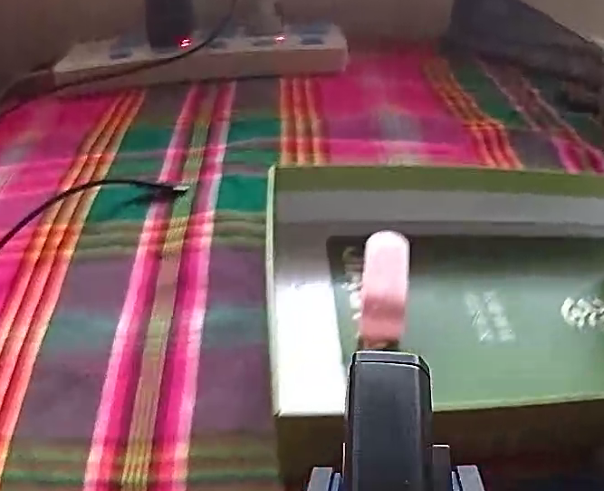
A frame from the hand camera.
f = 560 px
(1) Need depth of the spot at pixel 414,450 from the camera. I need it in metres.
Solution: 0.106 m or so.
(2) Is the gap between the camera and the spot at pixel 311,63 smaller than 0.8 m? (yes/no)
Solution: yes
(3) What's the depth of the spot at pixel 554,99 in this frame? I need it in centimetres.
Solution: The camera is 46.8 cm from the spot at pixel 554,99.
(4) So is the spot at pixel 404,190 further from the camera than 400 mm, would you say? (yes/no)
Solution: no
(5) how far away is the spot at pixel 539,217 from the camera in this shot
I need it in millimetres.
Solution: Roughly 290 mm.
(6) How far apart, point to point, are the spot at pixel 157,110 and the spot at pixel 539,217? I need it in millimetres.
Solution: Straight line: 289 mm.
